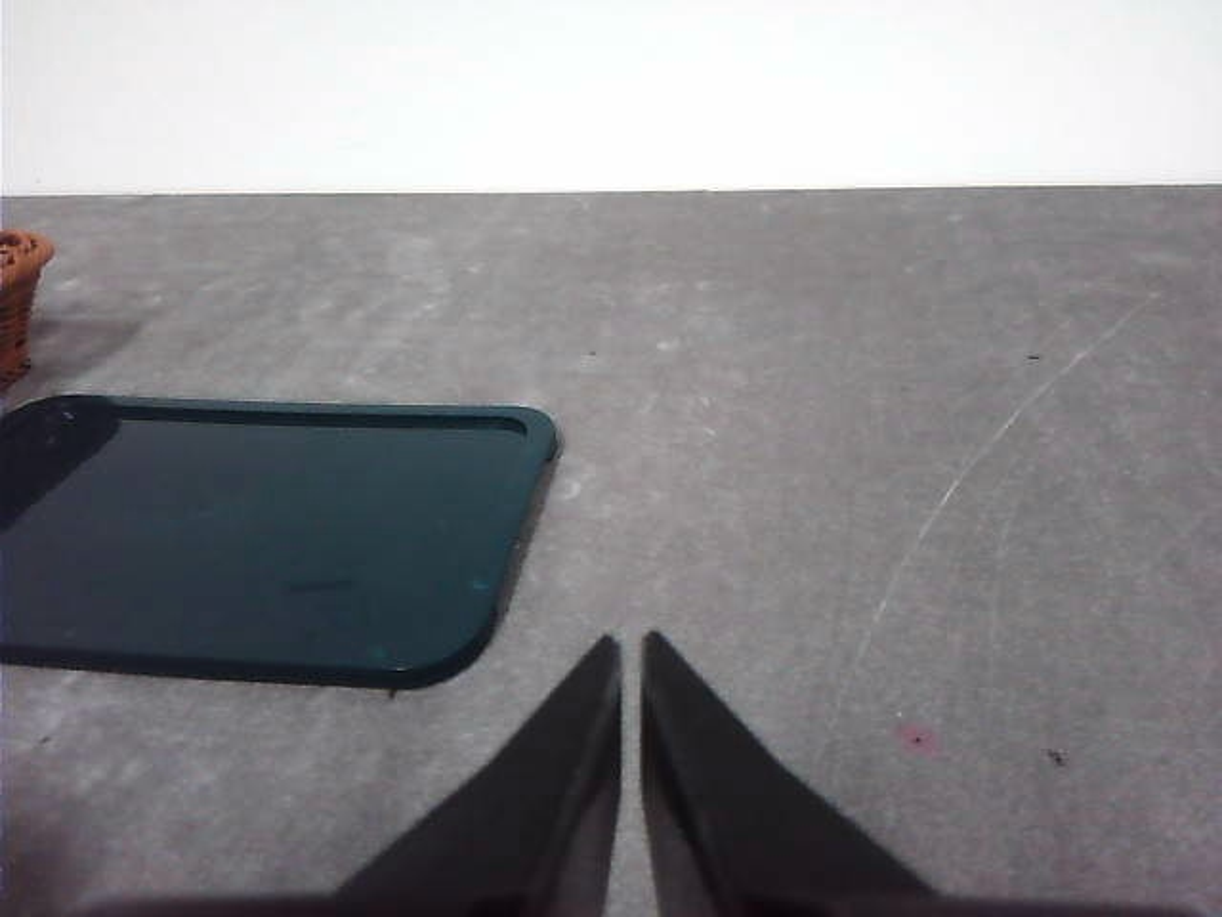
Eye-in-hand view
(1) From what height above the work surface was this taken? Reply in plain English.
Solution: The lens's height over the work surface is 20.9 centimeters.
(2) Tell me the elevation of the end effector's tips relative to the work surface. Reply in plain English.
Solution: To bring its tips level with the work surface, the hand must descend 11.6 centimeters.
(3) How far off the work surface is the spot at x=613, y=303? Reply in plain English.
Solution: Measured up from the work surface, the spot at x=613, y=303 is at 0.0 centimeters.
